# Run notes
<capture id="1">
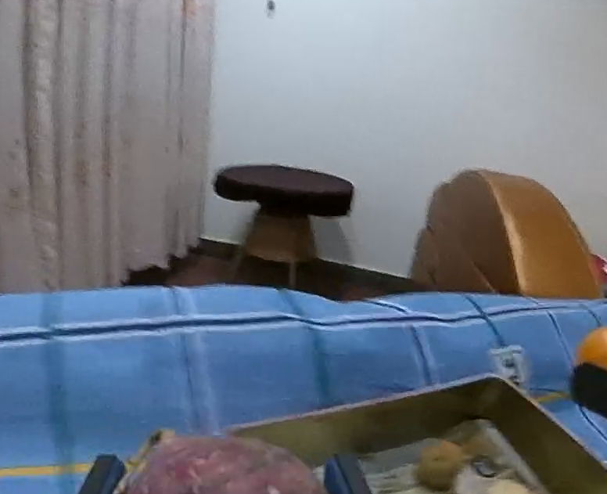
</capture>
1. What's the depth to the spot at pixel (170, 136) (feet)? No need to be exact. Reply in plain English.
Its depth is about 7 feet.
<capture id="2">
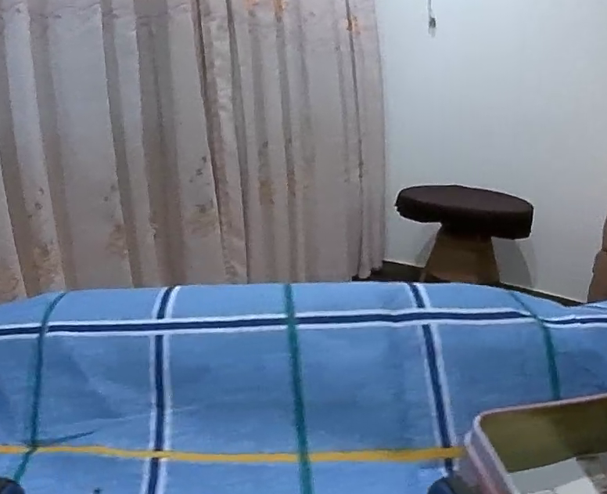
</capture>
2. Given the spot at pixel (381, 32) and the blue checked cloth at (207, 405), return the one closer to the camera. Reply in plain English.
The blue checked cloth at (207, 405) is closest.
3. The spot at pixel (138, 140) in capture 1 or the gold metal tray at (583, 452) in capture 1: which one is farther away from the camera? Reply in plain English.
The spot at pixel (138, 140) in capture 1, by depth.
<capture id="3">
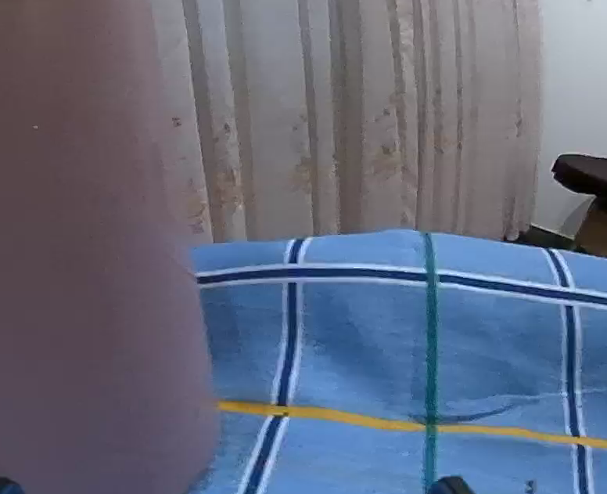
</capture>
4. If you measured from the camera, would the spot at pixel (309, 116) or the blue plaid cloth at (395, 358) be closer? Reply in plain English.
It's the blue plaid cloth at (395, 358).
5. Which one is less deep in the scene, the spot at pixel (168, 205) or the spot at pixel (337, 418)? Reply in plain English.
The spot at pixel (168, 205) is closer.
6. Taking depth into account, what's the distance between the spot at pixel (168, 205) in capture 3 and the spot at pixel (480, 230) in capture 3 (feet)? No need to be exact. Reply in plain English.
I get 7 feet.
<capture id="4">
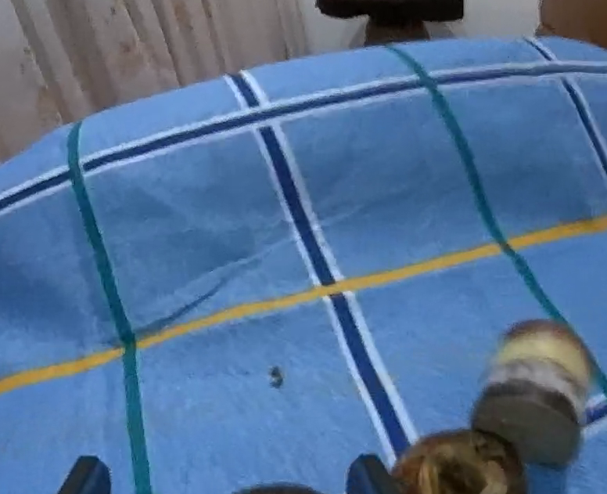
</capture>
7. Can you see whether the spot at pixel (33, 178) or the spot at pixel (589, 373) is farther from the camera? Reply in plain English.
That's the spot at pixel (33, 178).
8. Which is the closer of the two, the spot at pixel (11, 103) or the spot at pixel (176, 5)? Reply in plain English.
The spot at pixel (11, 103).
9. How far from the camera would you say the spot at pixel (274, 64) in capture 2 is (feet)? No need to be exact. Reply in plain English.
It's 5 feet away.
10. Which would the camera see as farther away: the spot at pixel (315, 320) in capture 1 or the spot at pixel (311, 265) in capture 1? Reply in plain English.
The more distant is the spot at pixel (311, 265) in capture 1.
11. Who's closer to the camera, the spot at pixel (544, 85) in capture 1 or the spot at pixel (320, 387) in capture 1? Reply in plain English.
The nearer one is the spot at pixel (320, 387) in capture 1.
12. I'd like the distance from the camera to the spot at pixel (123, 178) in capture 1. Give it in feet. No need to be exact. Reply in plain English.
6 feet, roughly.
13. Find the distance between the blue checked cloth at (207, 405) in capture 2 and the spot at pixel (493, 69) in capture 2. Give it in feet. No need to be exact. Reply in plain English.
The distance is about 8 feet.
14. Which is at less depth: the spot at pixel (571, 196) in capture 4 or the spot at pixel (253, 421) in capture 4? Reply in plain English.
It looks like the spot at pixel (253, 421) in capture 4 is nearer.
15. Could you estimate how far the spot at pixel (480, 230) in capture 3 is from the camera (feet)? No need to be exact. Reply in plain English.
7 feet or so.
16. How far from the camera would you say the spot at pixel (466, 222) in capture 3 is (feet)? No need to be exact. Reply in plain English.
The camera is 6 feet from the spot at pixel (466, 222) in capture 3.
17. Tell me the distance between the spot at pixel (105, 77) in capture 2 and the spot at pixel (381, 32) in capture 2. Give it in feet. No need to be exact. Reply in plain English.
My estimate is 6 feet.
